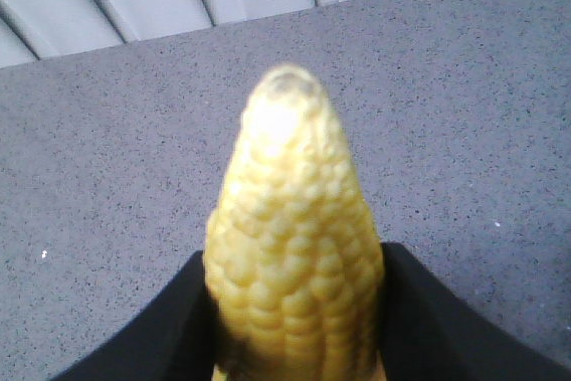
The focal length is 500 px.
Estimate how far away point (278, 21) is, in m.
0.595
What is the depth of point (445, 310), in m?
0.085
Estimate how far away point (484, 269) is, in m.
0.399
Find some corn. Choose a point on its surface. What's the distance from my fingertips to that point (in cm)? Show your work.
Where the fingertips would meet: at (294, 279), depth ≈ 12.0 cm
Corn: at (294, 256), depth ≈ 9.0 cm
Forward = object depth - fingertip depth = 9.0 - 12.0 = -3.0 cm
Right of the fingertips ≈ 0.0 cm
Down from the fingertips ≈ -1.2 cm
Straight-line distance = √(forward² + right² + down²) = √((-3.0)² + 0.0² + (-1.2)²) = 3.2 cm
